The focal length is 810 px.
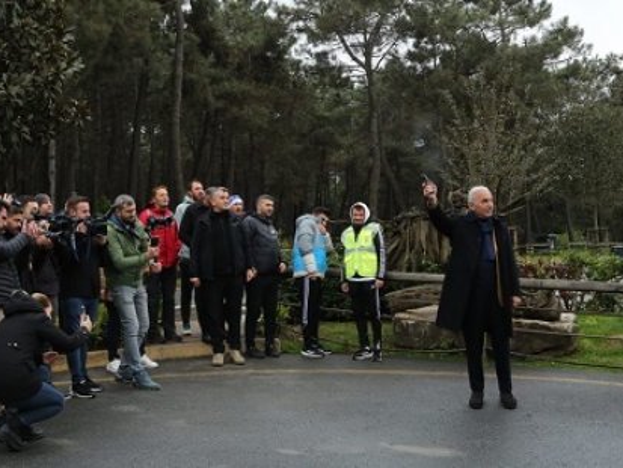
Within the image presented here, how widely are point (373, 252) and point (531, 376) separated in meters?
2.21

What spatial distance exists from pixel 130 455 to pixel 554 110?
38.7m

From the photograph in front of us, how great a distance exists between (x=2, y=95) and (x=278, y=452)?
23.7 feet

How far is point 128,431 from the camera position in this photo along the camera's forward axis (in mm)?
5898

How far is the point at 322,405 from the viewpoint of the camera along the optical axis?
6816 millimetres

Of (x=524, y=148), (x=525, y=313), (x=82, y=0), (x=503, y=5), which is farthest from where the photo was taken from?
(x=503, y=5)

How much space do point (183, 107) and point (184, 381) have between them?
1295 inches

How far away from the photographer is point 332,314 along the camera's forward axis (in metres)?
12.2

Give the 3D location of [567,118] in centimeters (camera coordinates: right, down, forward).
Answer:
(1295, -583, 4113)

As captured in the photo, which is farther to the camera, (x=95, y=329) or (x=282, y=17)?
(x=282, y=17)

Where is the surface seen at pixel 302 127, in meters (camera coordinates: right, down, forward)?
(-0.53, -6.16, 46.81)

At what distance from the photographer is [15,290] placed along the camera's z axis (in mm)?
5776

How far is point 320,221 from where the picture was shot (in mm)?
9770

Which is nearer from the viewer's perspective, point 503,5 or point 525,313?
point 525,313

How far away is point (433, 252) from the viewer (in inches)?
498

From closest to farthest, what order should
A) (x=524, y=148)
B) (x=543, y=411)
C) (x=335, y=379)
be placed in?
(x=543, y=411) < (x=335, y=379) < (x=524, y=148)

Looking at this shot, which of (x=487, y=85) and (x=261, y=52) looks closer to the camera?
(x=487, y=85)

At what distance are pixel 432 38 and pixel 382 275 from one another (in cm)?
2999

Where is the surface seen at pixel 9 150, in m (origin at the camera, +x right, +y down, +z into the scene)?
(-4.22, -1.17, 11.22)

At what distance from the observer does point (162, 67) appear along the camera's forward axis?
3552 centimetres

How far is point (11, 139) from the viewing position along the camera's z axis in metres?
11.0

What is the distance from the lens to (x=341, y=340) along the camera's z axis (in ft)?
34.3

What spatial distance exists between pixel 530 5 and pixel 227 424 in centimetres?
3753
